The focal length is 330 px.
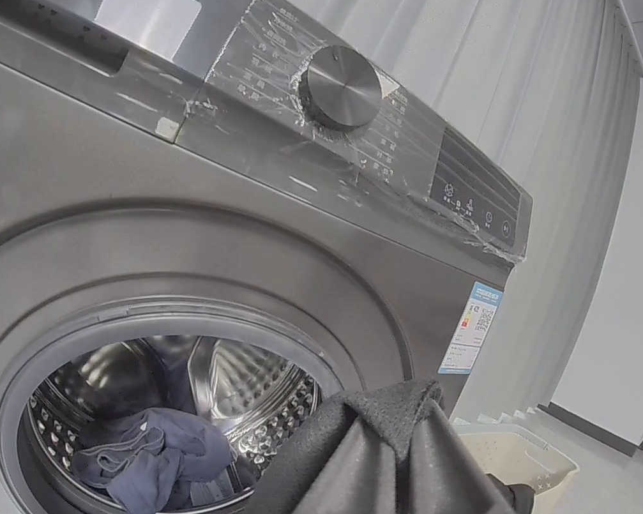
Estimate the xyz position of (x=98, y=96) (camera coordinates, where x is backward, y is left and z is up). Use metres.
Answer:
(-0.160, 0.129, 0.084)

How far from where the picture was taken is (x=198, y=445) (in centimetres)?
43.5

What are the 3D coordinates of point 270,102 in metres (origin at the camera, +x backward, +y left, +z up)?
(-0.192, 0.034, 0.093)

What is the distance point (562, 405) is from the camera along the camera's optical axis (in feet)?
6.14

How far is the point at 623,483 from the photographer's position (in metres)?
1.11

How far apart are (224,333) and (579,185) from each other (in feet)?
6.40

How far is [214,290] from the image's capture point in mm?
232

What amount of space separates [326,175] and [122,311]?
0.533 feet

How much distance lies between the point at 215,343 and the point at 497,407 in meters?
1.70

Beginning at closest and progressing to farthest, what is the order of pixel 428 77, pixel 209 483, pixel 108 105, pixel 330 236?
pixel 108 105, pixel 330 236, pixel 209 483, pixel 428 77

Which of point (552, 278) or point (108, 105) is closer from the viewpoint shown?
point (108, 105)

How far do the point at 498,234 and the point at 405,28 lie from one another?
793mm

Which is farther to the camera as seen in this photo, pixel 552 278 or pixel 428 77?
pixel 552 278

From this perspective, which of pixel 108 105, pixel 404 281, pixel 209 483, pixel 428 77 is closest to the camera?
pixel 108 105

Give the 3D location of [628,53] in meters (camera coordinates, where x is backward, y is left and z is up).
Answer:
(-1.549, -2.309, 1.562)

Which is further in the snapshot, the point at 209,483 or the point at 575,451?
the point at 575,451

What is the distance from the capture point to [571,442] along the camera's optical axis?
62.36 inches

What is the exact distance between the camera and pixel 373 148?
23.1 centimetres

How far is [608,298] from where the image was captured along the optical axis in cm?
177.9

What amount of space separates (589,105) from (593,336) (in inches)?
62.45

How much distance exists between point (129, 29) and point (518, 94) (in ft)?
4.44

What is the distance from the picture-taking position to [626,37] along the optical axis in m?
1.49

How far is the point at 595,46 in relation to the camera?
1269 millimetres
